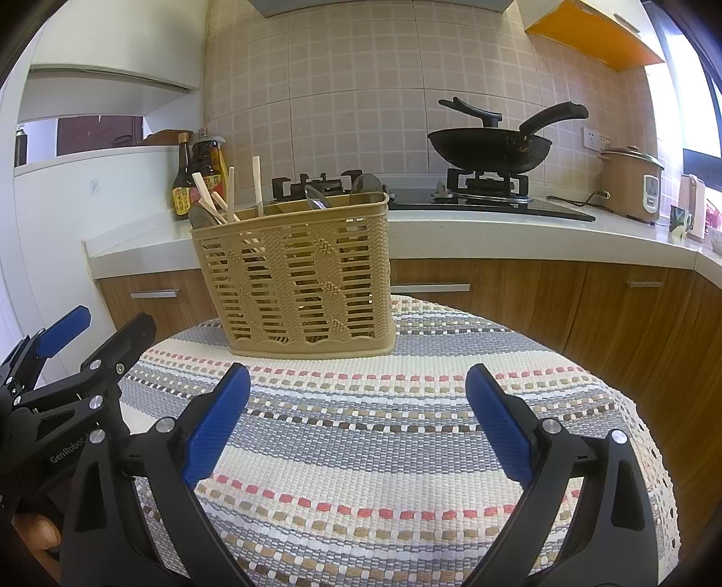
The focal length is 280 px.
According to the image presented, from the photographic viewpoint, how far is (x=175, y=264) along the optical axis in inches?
15.08

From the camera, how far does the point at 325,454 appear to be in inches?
6.84

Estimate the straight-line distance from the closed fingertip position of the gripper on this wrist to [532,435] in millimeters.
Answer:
84

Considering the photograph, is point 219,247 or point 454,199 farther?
point 454,199

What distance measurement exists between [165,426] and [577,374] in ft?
0.98

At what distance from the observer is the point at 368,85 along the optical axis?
0.72 meters

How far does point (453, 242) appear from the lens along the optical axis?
0.34 m

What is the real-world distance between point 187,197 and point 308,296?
0.68 meters

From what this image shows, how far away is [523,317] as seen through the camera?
39.8 centimetres

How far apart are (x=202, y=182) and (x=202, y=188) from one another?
1.0 cm

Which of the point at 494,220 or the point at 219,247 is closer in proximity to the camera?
the point at 219,247

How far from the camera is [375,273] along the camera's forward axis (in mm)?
233

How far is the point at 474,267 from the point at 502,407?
0.32m

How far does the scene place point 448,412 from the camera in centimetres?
19.6

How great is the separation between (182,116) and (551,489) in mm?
1259

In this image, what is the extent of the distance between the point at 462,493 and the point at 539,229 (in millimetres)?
335

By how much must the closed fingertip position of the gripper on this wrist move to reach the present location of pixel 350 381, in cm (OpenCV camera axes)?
(-1.0, 4.1, 11.2)

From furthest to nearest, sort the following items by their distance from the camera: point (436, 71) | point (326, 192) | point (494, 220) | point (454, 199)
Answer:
point (436, 71) > point (326, 192) > point (454, 199) > point (494, 220)

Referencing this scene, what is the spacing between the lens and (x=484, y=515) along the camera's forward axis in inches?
4.54

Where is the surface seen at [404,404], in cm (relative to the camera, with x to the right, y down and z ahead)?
(3.6, 8.9, 21.0)

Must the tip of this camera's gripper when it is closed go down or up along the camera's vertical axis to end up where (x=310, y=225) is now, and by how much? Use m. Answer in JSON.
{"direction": "up", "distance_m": 0.091}

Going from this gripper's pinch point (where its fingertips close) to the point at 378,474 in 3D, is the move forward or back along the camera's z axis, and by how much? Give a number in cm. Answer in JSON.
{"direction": "forward", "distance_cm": 2.7}

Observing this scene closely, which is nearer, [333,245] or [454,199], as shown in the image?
[333,245]

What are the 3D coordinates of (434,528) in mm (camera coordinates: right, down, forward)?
(44, 137, 116)

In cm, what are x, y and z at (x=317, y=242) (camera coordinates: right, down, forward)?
(-3.4, -4.2, 21.9)

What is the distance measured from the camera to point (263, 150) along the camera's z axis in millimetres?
841

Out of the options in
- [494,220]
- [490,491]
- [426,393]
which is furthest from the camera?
[494,220]
